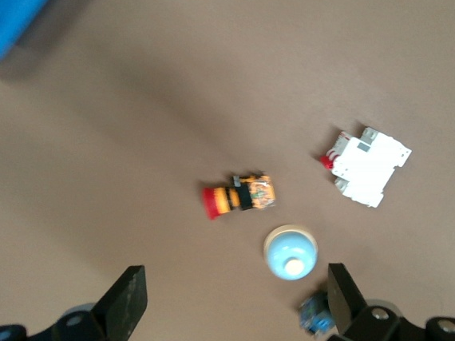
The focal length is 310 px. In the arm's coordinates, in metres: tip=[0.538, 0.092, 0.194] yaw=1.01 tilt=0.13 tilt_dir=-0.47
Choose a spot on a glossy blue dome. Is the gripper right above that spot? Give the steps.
Glossy blue dome: pixel (290, 247)
Spot straight below the gripper: (243, 165)
Gap right in the image ~ 0.052 m
Gap up in the image ~ -0.090 m
Image right, in the arm's axes = (cos(yaw), sin(yaw)) = (cos(1.01), sin(1.01)) = (0.532, 0.847)
Image up, in the arm's axes = (-sin(yaw), cos(yaw)) = (-0.847, 0.532)
Move = gap right * image right + gap up * image up = 0.052 * (0.532, 0.847) + (-0.090) * (-0.847, 0.532) = (0.104, -0.004) m
Target = tip + move = (0.538, 0.092) + (0.104, -0.004) = (0.642, 0.088) m
Length of the move = sqrt(0.104**2 + (-0.004)**2) = 0.104 m
Lined up (within 0.02 m)? 0.104 >= 0.02, so no
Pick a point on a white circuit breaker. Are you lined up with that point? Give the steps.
White circuit breaker: pixel (362, 163)
Spot straight below the gripper: (243, 165)
Gap right in the image ~ 0.126 m
Gap up in the image ~ 0.010 m
Image right, in the arm's axes = (cos(yaw), sin(yaw)) = (cos(1.01), sin(1.01)) = (0.532, 0.847)
Image up, in the arm's axes = (-sin(yaw), cos(yaw)) = (-0.847, 0.532)
Move = gap right * image right + gap up * image up = 0.126 * (0.532, 0.847) + 0.010 * (-0.847, 0.532) = (0.059, 0.112) m
Target = tip + move = (0.538, 0.092) + (0.059, 0.112) = (0.597, 0.204) m
Length of the move = sqrt(0.059**2 + 0.112**2) = 0.127 m
Lined up (within 0.02 m)? 0.127 >= 0.02, so no
